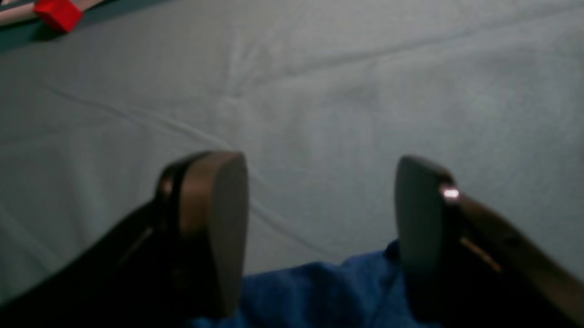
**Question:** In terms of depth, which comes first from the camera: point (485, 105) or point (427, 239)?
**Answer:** point (427, 239)

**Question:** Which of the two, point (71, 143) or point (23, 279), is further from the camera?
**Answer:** point (71, 143)

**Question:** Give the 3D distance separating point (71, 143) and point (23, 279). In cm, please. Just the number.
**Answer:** 12.5

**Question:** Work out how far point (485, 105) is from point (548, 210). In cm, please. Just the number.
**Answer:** 8.2

